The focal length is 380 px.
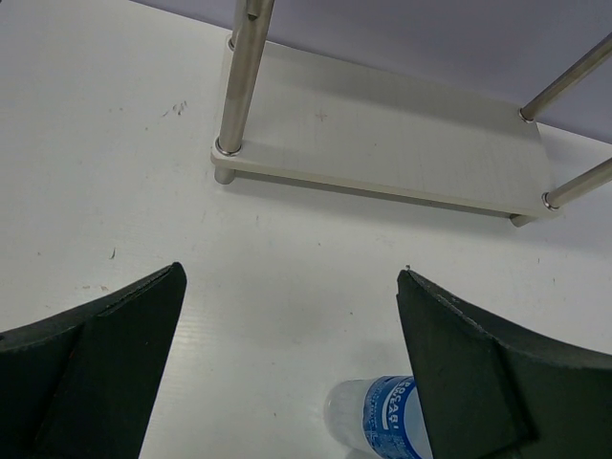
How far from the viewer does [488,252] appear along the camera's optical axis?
0.549 metres

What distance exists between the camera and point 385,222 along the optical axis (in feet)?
1.699

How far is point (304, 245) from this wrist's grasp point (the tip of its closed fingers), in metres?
0.321

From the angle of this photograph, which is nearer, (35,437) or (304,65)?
(35,437)

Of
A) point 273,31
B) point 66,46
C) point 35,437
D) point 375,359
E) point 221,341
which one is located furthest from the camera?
point 273,31

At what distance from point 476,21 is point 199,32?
40.8cm

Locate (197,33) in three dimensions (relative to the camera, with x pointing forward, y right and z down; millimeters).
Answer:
(556, -160, -297)

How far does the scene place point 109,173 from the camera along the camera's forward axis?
1.427 ft

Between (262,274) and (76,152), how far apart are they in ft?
0.854

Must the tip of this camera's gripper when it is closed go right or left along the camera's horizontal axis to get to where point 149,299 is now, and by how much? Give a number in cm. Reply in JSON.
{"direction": "left", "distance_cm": 4.3}

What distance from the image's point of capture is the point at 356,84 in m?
0.518

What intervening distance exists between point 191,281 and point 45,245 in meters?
0.153

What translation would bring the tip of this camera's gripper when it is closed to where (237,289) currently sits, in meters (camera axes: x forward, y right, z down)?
(0.275, -0.070, 0.047)

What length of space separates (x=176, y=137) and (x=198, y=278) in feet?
0.622

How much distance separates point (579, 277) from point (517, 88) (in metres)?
0.330

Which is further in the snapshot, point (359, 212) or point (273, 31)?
point (273, 31)

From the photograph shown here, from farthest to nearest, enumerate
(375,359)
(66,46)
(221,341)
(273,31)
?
(273,31), (66,46), (375,359), (221,341)

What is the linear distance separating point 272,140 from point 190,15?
11.50 inches

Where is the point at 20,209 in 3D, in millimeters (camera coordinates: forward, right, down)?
(393, -301, -23)

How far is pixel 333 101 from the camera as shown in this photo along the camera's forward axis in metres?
0.492

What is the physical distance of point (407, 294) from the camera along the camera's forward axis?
0.445ft

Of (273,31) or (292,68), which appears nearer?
(292,68)

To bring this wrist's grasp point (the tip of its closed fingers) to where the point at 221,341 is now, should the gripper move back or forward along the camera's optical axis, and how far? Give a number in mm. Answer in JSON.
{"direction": "forward", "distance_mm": 248}

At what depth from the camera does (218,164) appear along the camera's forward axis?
42.1cm

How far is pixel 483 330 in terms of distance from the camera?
0.085 meters

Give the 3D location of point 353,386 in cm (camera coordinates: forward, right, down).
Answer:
(37.3, 4.9, 15.5)

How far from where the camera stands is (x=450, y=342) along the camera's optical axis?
0.316 feet
